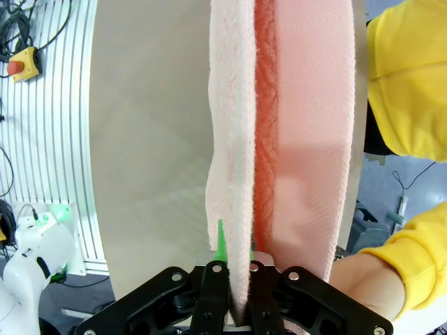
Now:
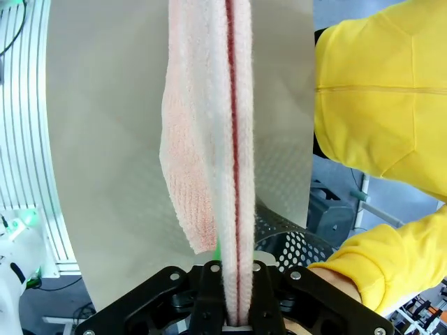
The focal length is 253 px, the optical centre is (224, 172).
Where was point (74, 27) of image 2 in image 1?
[122, 24]
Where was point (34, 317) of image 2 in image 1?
[53, 309]
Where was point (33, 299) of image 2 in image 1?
[55, 293]
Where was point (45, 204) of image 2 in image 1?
[79, 202]
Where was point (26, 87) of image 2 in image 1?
[68, 82]
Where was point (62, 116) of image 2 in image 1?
[105, 114]
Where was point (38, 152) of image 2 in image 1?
[76, 148]
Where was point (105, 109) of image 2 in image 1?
[151, 110]
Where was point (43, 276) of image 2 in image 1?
[69, 272]
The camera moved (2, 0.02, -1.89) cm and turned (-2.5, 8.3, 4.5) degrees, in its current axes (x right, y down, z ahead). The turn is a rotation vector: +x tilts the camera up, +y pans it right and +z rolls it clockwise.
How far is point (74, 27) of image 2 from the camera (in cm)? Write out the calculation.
Same point in image 1: (122, 24)
Lens distortion: too large to triangulate
Depth by eye ≈ 38.1 cm
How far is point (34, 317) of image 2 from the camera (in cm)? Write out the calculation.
Same point in image 1: (53, 309)
Lens distortion: too large to triangulate
Depth by eye ≈ 145.9 cm
